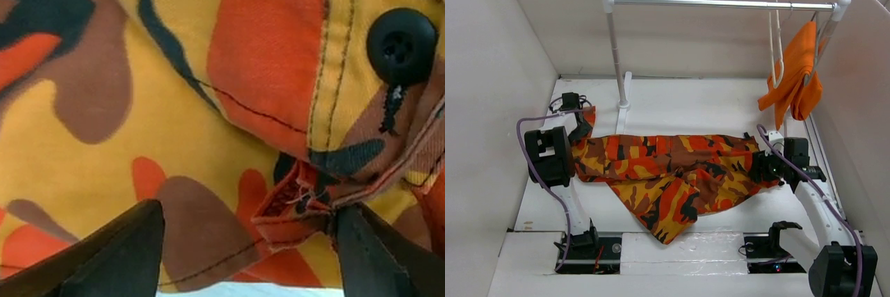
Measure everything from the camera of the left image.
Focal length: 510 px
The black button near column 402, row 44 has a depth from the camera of 12.3 centimeters.
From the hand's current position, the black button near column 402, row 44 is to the right.
